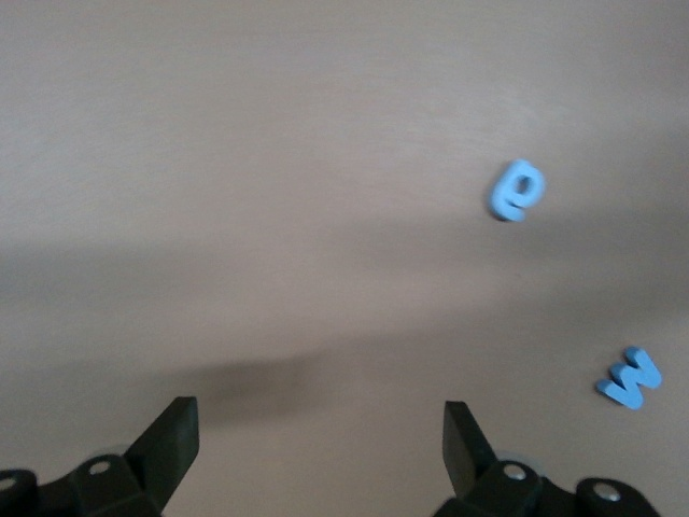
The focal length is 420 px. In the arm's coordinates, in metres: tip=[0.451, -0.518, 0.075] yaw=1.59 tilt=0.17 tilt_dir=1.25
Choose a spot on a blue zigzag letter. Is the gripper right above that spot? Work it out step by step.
Blue zigzag letter: at (626, 392)
Going straight down, the gripper lands at: (307, 349)
Gap right in the image: about 0.213 m
Gap up in the image: about -0.047 m
Image right, in the arm's axes = (cos(yaw), sin(yaw)) = (cos(1.59), sin(1.59)) = (-0.019, 1.000)
Image up, in the arm's axes = (-sin(yaw), cos(yaw)) = (-1.000, -0.019)
Move = gap right * image right + gap up * image up = 0.213 * (-0.019, 1.000) + (-0.047) * (-1.000, -0.019) = (0.043, 0.214) m
Goal = tip + move = (0.451, -0.518) + (0.043, 0.214) = (0.494, -0.304) m
Length of the move = sqrt(0.043^2 + 0.214^2) = 0.218 m
Lined up (within 0.02 m)? 0.218 >= 0.02, so no
